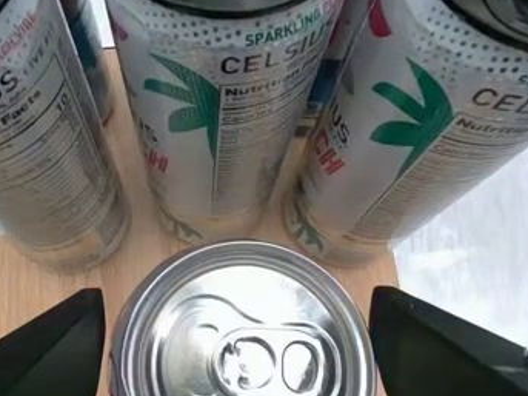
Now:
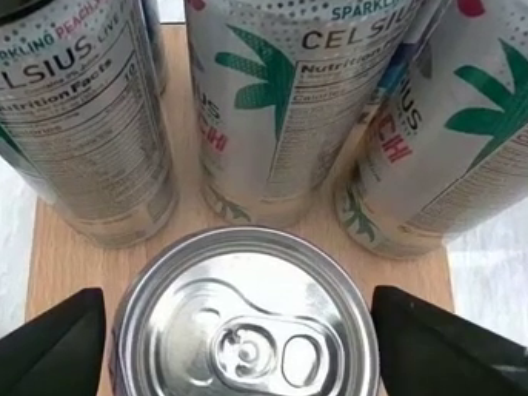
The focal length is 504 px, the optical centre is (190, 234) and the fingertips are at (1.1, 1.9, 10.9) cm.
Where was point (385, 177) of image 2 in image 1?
[325, 189]
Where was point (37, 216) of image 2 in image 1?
out of view
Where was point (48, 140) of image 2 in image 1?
out of view
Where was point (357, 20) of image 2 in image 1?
[271, 45]
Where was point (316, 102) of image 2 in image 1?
[245, 122]
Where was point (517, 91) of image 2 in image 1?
[428, 105]
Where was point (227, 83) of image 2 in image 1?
[159, 108]
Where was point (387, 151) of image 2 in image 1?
[323, 164]
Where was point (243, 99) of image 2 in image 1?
[176, 122]
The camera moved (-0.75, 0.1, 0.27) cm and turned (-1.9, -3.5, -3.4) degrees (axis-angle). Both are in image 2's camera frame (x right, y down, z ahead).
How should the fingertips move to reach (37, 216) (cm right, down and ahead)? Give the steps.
Same point in image 1: out of view, so can't triangulate
Depth by eye: about 24.7 cm
Right of the camera = (x - centre x) * depth / focal length = (37 - 190) * 24.7 / 504 = -7.5 cm
Down from the camera = (y - centre y) * depth / focal length = (216 - 234) * 24.7 / 504 = -0.9 cm
From the fingertips = (right, down, depth) - fingertips = (-7.5, -0.9, 24.7) - (1.1, 1.9, 10.9) = (-8.6, -2.8, 13.8) cm
Between the fingers? no
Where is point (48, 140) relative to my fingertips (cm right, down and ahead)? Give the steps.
Same point in image 1: out of view, so can't triangulate
Depth by eye: about 12.9 cm
Right of the camera = (x - centre x) * depth / focal length = (48 - 190) * 12.9 / 504 = -3.6 cm
Down from the camera = (y - centre y) * depth / focal length = (140 - 234) * 12.9 / 504 = -2.4 cm
From the fingertips = (right, down, depth) - fingertips = (-3.6, -2.4, 12.9) - (1.1, 1.9, 10.9) = (-4.7, -4.3, 2.0) cm
Between the fingers? no
